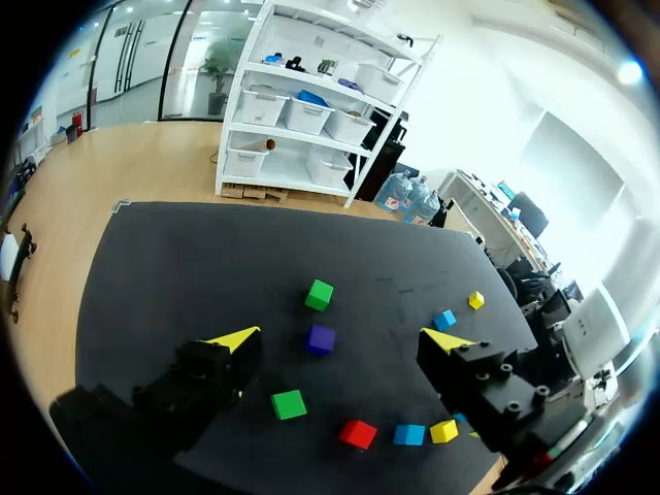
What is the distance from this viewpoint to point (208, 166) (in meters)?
1.593

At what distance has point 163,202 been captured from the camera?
1.009 feet

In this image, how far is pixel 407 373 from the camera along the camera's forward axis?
294mm

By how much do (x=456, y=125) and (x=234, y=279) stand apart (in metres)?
2.974

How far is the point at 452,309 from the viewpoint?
1.451ft

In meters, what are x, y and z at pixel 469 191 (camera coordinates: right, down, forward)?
(2.045, -0.955, 2.882)

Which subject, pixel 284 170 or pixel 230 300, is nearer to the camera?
pixel 230 300

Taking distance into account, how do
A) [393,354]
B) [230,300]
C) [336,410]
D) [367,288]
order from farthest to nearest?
[367,288] > [393,354] > [230,300] > [336,410]

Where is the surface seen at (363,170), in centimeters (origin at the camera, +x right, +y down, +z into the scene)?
(20.1, -68.9, 174.2)

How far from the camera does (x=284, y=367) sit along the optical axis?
0.237 meters

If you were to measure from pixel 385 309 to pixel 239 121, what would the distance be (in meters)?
1.421

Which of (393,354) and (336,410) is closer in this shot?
(336,410)

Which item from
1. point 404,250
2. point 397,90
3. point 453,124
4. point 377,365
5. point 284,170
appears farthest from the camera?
point 453,124

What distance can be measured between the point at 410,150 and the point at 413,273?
94.25 inches

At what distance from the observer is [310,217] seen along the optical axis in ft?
1.486

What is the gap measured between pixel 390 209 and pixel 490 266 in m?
1.601

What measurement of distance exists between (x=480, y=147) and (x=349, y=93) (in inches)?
93.63

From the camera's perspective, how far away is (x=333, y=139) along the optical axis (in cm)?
144.8

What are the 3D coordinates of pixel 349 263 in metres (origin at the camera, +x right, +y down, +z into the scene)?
(0.018, 0.022, 0.408)

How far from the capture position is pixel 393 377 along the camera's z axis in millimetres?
281

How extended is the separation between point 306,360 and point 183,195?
64.02 inches

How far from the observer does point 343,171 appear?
170.1cm

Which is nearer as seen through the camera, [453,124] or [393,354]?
[393,354]
